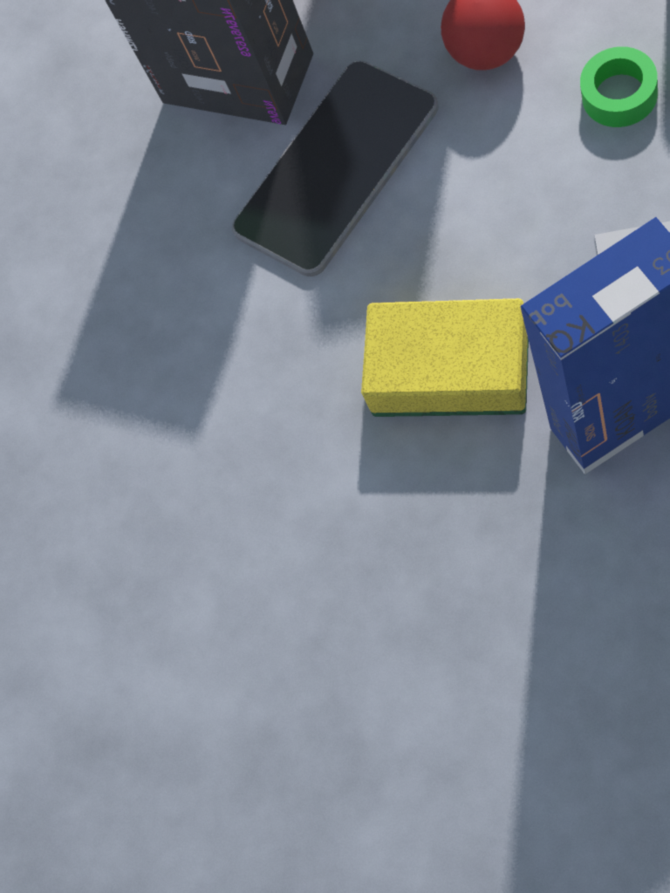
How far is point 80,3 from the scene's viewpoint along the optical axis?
1.19 m

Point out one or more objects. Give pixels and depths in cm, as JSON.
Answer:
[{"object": "sponge", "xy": [446, 358], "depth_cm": 97.2}, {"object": "phone", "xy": [335, 167], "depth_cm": 107.4}]

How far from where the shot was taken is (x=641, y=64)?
3.407 feet

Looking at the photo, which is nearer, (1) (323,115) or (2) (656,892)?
(2) (656,892)

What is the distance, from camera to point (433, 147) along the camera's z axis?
1.07 m

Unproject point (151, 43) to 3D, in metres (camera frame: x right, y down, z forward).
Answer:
(-0.123, -0.270, 1.058)

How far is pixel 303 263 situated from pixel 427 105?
14.2 cm

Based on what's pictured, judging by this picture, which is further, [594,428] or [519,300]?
[519,300]

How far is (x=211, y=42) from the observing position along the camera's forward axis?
3.382 ft

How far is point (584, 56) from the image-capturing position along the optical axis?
1.07 metres

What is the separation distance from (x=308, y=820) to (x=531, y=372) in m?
0.31

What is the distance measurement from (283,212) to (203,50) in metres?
0.12

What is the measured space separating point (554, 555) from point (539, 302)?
19.3cm

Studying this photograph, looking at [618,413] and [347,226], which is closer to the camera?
[618,413]

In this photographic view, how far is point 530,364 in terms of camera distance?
998mm

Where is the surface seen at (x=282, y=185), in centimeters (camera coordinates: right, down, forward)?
(-3.6, -17.8, 107.8)

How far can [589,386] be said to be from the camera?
2.812 feet

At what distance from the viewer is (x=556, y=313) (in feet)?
2.68
